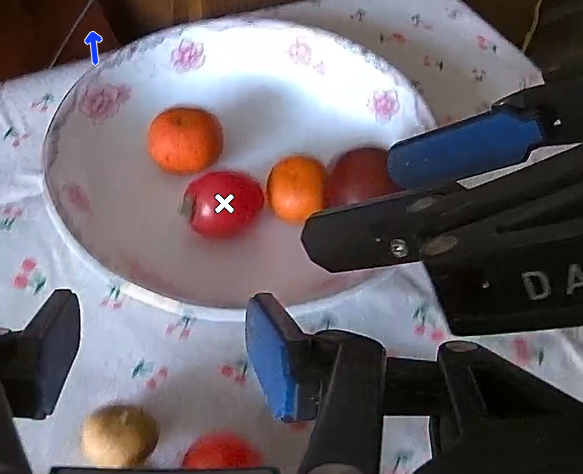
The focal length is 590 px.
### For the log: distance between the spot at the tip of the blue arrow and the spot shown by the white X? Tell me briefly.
Best guess: 23.1 cm.

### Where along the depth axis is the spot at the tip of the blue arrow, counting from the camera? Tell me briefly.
Looks like 38.8 cm.

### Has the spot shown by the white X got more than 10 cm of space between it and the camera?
Yes.

